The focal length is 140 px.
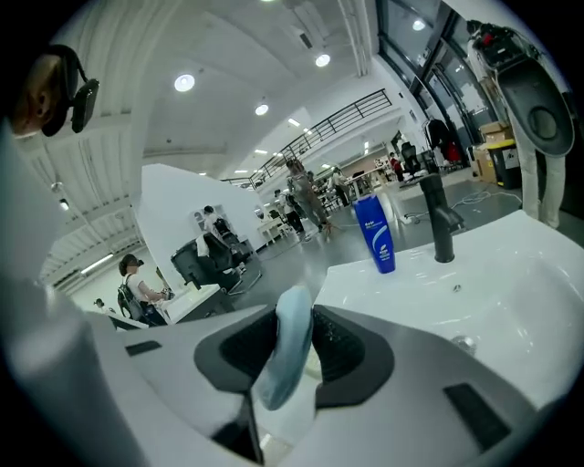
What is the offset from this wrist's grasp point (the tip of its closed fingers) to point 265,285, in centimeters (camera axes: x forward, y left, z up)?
(173.7, 41.7, -63.5)

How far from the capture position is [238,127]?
484.9cm

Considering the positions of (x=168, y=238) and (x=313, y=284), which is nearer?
(x=313, y=284)

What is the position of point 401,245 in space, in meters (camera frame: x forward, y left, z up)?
(1.135, -1.015, -0.095)

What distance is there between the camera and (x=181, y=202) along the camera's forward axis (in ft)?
8.850

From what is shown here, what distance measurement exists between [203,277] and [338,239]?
2298mm

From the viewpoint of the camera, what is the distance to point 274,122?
5.150m

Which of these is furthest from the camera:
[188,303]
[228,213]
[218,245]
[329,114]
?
[329,114]

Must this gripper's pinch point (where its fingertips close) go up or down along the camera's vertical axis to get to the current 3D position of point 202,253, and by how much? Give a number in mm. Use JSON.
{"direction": "down", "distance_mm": 173}

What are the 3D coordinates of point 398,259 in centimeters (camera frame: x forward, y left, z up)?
(31.1, -27.0, -6.2)

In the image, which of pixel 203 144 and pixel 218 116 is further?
pixel 203 144

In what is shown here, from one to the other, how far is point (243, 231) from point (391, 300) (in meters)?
4.267

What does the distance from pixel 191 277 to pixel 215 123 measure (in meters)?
6.282

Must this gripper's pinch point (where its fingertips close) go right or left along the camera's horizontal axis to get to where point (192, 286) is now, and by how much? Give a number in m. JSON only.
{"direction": "left", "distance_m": 1.021}

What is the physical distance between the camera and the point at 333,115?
14.353 ft

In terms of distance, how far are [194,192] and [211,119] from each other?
11.680 feet

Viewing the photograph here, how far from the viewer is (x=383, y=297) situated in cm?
24.5

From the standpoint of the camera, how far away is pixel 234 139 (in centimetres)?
541.5

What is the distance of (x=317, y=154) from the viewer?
17.523ft

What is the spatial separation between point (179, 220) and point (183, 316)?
9.301 ft

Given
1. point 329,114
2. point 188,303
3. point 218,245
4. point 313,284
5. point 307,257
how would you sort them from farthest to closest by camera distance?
point 329,114 → point 307,257 → point 218,245 → point 313,284 → point 188,303

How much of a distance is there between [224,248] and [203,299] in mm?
1062

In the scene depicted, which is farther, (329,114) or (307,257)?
(329,114)

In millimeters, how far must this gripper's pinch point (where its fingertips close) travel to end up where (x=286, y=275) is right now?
1817

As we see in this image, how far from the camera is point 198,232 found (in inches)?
114.06

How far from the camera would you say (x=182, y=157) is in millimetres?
4788

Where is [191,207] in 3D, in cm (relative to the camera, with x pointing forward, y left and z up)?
(290.1, 257.7, 70.5)
